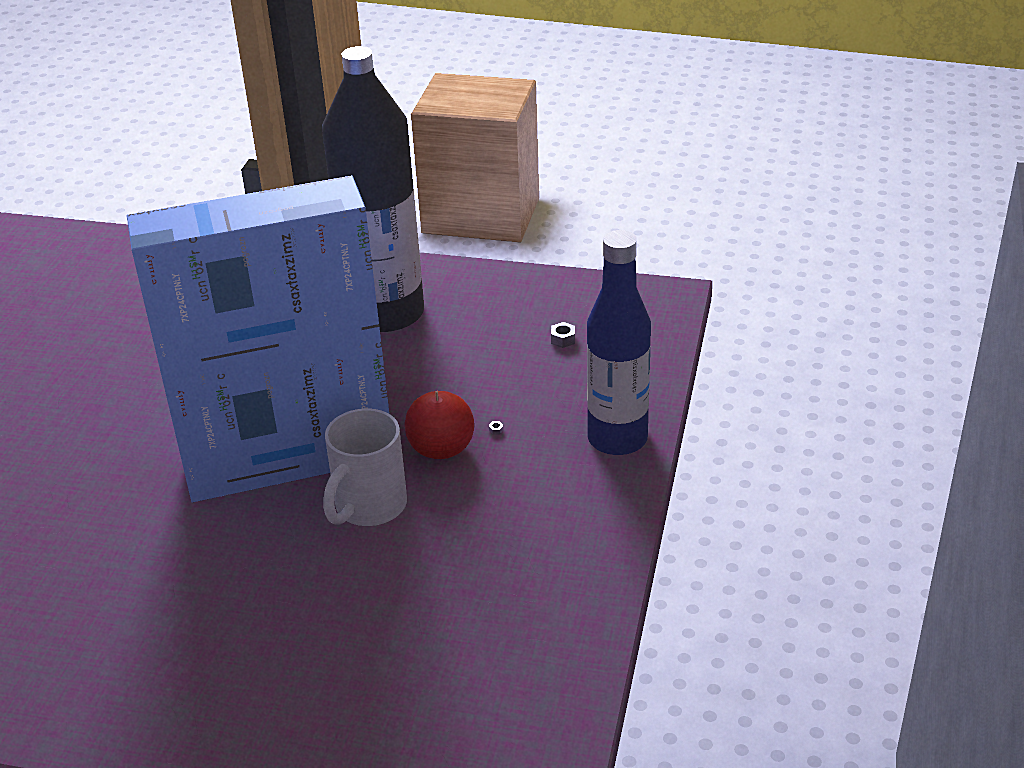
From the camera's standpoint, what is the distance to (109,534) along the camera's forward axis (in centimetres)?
135.1

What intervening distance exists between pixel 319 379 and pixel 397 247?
0.24m

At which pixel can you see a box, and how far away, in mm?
[261,328], 1284 mm

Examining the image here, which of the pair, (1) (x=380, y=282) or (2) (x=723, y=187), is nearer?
(1) (x=380, y=282)

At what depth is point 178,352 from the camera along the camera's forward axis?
1.27 meters

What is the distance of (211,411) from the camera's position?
4.340ft

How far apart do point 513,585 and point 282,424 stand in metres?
0.27

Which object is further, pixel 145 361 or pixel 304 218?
pixel 145 361

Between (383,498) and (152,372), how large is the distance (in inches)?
14.26

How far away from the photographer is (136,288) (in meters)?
1.67

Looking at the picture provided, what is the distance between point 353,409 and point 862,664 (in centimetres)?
116.6

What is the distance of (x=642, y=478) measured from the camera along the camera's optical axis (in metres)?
1.39

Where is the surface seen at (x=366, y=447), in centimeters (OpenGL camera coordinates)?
(-13.9, -6.0, -137.3)

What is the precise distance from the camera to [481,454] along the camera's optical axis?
1421mm

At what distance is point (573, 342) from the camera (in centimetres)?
155.5

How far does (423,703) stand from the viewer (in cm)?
118.0

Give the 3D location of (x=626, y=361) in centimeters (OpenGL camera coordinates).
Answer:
(10.7, 2.1, -134.2)

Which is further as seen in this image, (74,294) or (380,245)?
(74,294)
